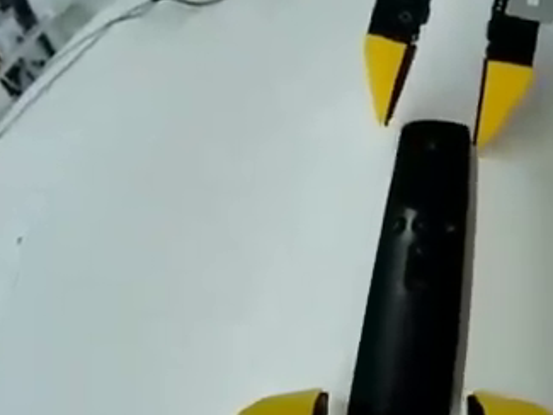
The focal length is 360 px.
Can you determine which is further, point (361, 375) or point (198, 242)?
point (198, 242)

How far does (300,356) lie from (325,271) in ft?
0.139

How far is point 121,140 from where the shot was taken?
0.316m

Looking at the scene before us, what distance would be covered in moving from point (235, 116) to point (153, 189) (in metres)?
0.080

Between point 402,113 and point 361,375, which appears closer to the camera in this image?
point 361,375

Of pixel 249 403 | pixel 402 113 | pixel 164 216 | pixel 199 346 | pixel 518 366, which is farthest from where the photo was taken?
pixel 164 216

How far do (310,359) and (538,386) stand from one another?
9.9cm

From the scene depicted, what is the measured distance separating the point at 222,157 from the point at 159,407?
159 millimetres

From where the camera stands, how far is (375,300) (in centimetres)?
14.1

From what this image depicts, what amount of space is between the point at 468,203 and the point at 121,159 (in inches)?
10.80

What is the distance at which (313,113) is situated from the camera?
0.770 ft

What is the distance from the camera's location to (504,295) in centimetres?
12.9

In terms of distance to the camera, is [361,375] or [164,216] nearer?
[361,375]

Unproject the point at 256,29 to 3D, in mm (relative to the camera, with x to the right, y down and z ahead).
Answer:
(-33, -180, 344)

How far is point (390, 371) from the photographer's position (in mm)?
121

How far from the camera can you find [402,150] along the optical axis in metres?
0.174

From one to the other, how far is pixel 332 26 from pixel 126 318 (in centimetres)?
28.4

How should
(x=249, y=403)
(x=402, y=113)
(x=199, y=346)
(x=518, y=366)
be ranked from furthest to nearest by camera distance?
(x=402, y=113) → (x=199, y=346) → (x=249, y=403) → (x=518, y=366)

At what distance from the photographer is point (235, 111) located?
0.269 metres

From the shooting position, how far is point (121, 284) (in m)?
0.219

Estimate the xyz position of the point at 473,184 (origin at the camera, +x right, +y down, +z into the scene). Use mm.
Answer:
(99, -12, 162)

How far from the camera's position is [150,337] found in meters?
0.190

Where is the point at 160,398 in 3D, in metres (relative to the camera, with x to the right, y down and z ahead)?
(-0.070, 0.097, 0.168)
